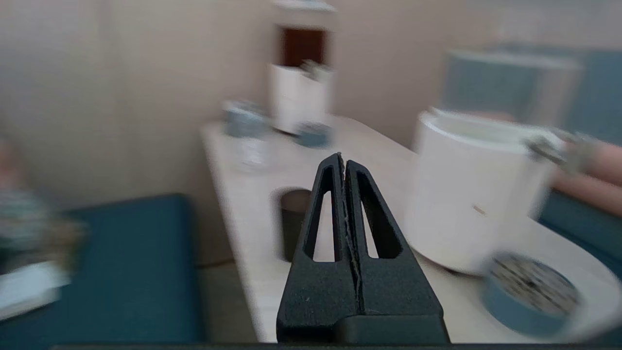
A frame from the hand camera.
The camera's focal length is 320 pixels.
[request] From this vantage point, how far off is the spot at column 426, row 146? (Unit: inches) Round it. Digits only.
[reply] 20
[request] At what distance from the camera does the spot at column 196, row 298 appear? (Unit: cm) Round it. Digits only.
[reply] 84
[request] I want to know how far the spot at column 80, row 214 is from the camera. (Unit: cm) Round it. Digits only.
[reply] 114
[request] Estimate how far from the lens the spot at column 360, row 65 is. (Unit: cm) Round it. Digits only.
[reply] 139
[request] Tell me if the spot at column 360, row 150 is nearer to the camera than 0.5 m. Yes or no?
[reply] no
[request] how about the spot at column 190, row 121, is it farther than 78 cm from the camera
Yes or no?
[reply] yes
